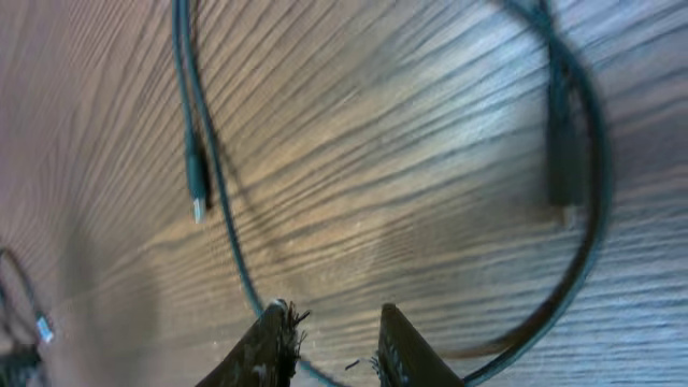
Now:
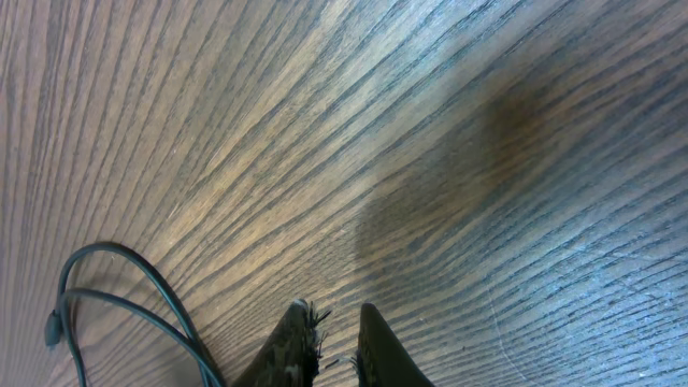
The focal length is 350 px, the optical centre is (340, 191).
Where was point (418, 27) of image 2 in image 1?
out of view
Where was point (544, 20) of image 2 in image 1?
out of view
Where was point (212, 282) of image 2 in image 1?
[364, 192]
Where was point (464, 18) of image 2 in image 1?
out of view
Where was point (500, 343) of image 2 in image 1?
out of view
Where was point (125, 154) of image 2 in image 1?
[306, 22]
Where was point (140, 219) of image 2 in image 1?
[294, 105]
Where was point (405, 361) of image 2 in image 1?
on the gripper
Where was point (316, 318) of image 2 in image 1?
on the gripper
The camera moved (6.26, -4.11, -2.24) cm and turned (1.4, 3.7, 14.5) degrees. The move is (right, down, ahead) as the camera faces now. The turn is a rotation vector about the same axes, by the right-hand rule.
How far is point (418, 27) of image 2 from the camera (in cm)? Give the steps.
Match in image 1: out of view, so can't triangulate
Depth by eye ≈ 9.6 cm
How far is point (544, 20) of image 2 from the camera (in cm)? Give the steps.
Match in image 1: out of view, so can't triangulate
Depth by eye ≈ 8.4 cm
